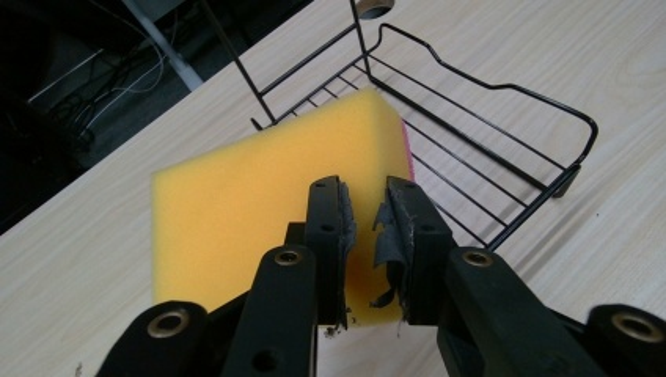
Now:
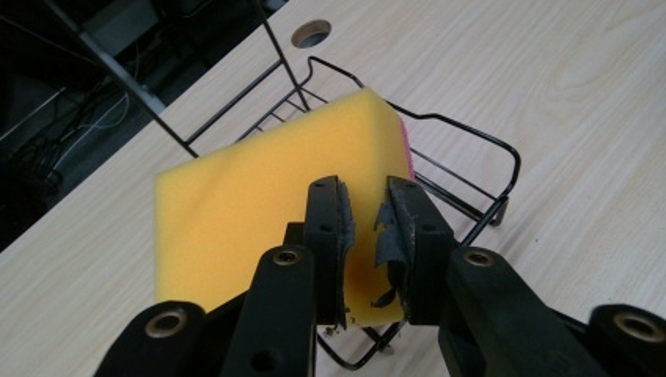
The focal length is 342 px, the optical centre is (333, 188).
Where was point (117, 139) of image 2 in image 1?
[149, 103]
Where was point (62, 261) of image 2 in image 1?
[123, 199]
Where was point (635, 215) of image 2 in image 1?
out of view
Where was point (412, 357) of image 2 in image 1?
hidden
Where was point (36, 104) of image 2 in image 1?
[74, 63]
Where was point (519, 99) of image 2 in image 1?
[587, 82]
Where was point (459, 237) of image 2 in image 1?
[519, 206]
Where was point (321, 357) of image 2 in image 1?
hidden
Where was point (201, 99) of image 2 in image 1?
[261, 61]
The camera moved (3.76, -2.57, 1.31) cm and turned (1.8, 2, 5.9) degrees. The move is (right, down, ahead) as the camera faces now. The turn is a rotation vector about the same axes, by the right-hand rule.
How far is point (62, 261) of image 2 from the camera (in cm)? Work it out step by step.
In image 1: (123, 199)
Lens distortion: small
Without the rotation = (123, 199) rotated by (-1.8, -2, -5.9) degrees = (109, 233)
Shift in x = 109 - 62 = 47 px
Pixels from centre = 109 - 333 = -224 px
Depth = (focal length * move right - pixels from centre * move ahead) / shift = (342 * 3.76 - (-224) * 1.31) / 47 = (1285.92 - (-293.44)) / 47 = 1579.36 / 47 = 33.6 cm
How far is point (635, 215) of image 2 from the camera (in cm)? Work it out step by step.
In image 1: out of view, so can't triangulate
Depth by eye ≈ 20.2 cm
